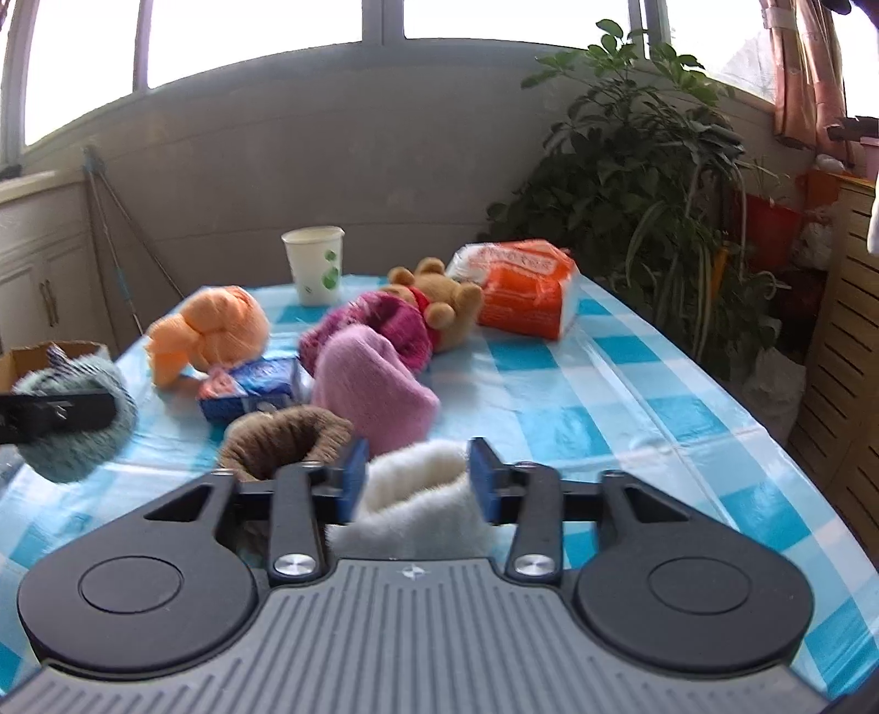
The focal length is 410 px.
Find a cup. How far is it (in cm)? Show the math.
Location: (315, 264)
Edges: (289, 266), (341, 266)
Apparent span = 341 - 289 = 52 px
Physical span ≈ 5.9 cm
Depth = focal length × physical span / apparent span = 410 × 5.9 / 52 = 46.5 cm
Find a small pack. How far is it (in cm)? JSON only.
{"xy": [253, 388], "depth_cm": 26.0}
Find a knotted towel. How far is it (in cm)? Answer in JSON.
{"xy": [212, 330], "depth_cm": 29.6}
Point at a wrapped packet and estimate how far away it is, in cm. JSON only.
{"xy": [528, 286], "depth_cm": 35.9}
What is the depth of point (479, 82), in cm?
80.3
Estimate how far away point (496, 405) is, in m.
0.28
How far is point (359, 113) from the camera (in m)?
0.85
